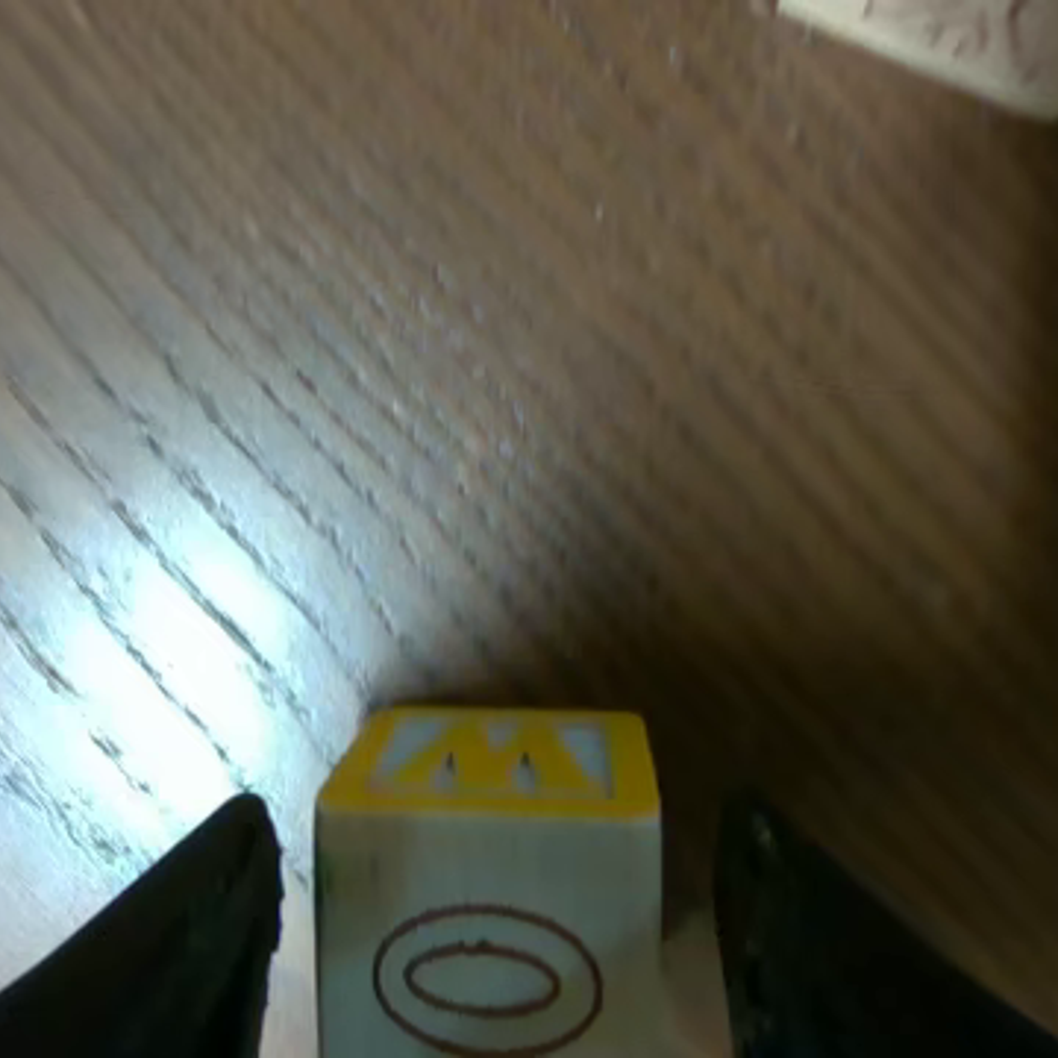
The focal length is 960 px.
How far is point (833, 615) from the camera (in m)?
0.103
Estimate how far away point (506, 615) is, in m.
0.107
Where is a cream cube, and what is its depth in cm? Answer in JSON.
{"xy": [1038, 54], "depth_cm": 9.5}
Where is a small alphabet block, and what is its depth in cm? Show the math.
Location: (492, 891)
Edge pixels: (318, 883), (659, 883)
Size in the image = 659 - 318 = 341 px
Actual size ≈ 2.9 cm
Distance from the camera = focal length · actual size / size in the image = 960 · 2.9 / 341 = 8.2 cm
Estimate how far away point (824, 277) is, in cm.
10.0
